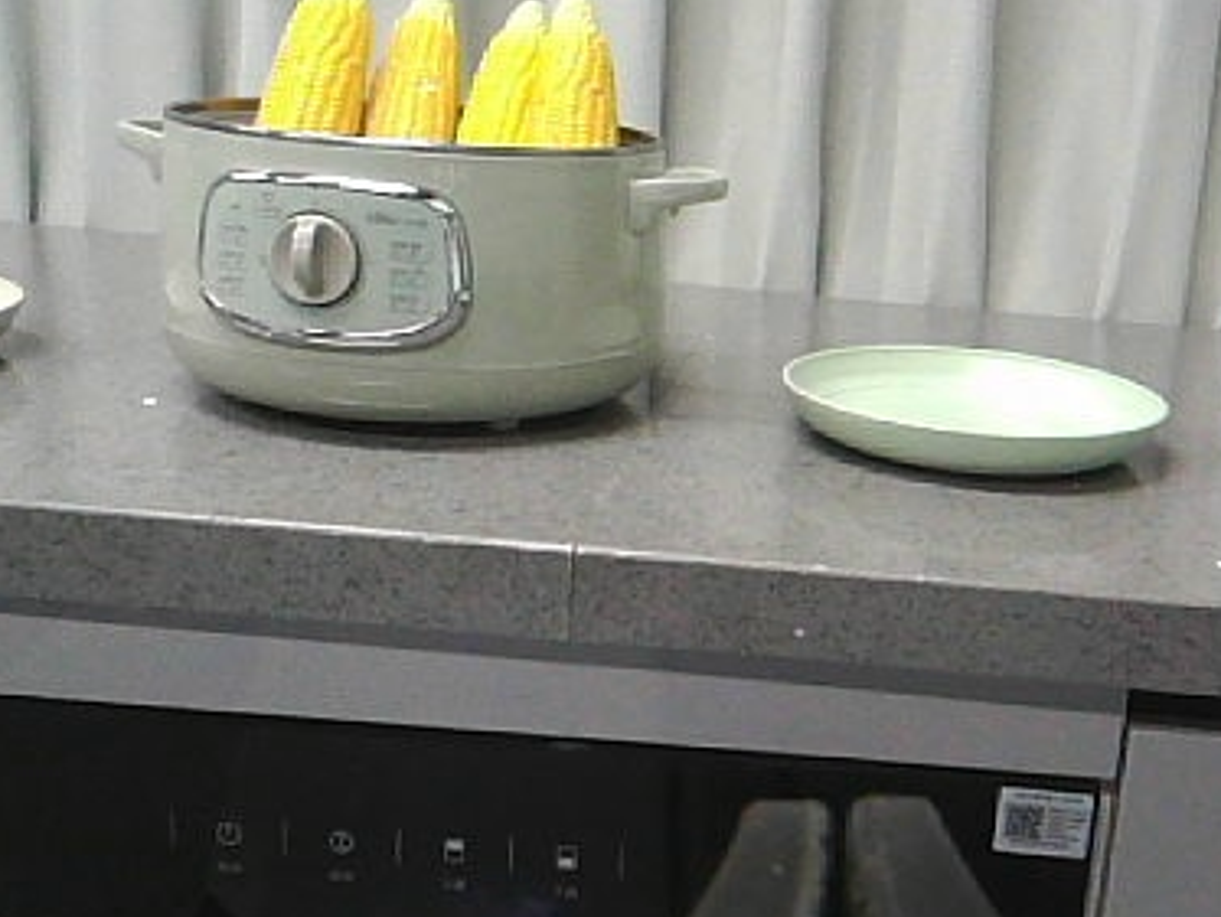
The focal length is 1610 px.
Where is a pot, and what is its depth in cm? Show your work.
Location: (347, 275)
Edge pixels: (164, 248), (662, 289)
Span in the image = √((662 - 164)² + (289 - 248)²) = 500 px
True span ≈ 23.1 cm
Depth = focal length × true span / span in the image = 1610 × 23.1 / 500 = 74.4 cm
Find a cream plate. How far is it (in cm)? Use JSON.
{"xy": [971, 406], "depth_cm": 88.1}
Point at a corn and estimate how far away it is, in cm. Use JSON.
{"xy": [318, 70], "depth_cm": 83.2}
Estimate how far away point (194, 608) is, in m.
0.640
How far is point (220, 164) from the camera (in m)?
0.718
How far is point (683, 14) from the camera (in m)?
1.191
